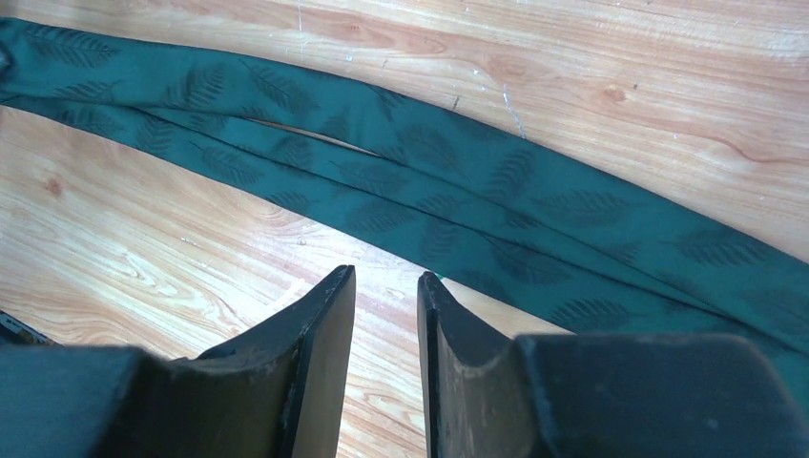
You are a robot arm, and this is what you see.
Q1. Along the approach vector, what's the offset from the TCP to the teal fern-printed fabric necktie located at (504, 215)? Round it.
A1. 5 centimetres

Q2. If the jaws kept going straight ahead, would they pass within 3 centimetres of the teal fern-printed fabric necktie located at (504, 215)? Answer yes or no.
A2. No

